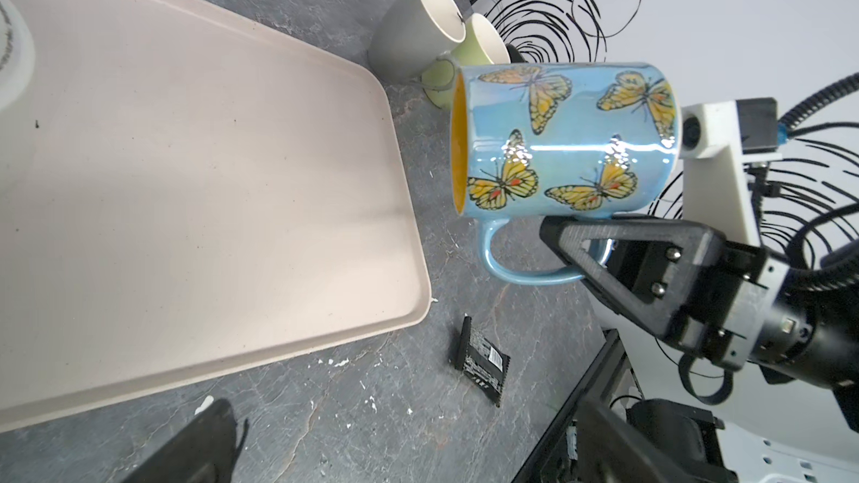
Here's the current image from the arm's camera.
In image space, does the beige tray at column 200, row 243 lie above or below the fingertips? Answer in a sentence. In the picture, the beige tray at column 200, row 243 is above the fingertips.
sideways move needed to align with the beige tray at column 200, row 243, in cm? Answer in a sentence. Lining my fingers up with the beige tray at column 200, row 243 takes a sideways move of 13.7 centimetres to the left.
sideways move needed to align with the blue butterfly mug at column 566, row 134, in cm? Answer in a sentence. Lining my fingers up with the blue butterfly mug at column 566, row 134 takes a sideways move of 8.3 centimetres to the right.
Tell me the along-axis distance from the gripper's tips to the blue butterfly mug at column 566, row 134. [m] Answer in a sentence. Ignoring sideways offset, the blue butterfly mug at column 566, row 134 is ahead of the fingertips along the gripper's pointing direction by 0.120 metres.
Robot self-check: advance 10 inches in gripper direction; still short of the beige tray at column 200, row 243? No
